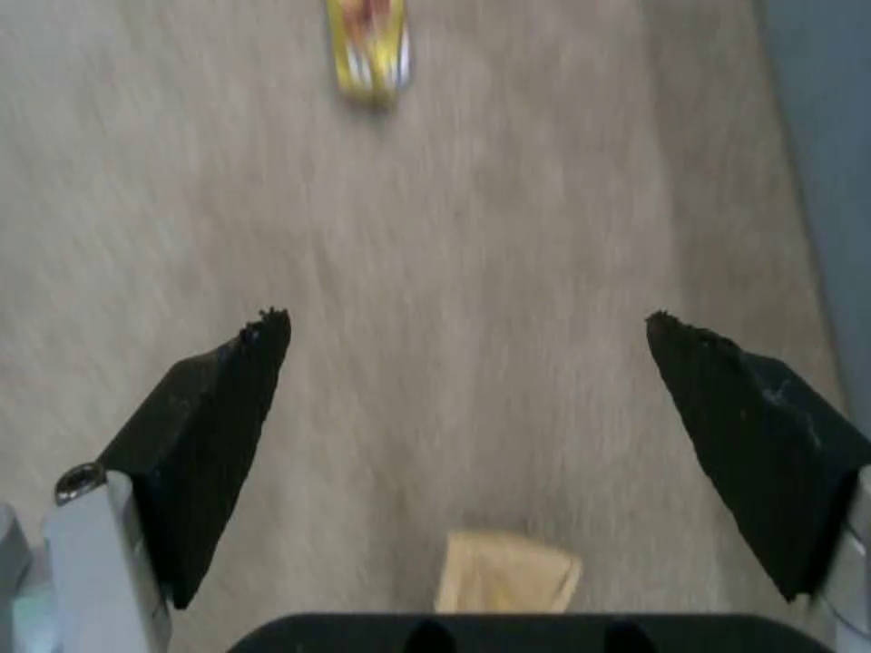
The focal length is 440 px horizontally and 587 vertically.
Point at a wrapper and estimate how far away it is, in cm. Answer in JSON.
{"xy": [368, 44], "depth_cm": 38.7}
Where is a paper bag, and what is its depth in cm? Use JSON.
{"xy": [507, 571], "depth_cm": 23.6}
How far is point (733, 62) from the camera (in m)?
0.43
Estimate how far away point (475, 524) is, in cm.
29.9
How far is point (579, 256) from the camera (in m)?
0.36
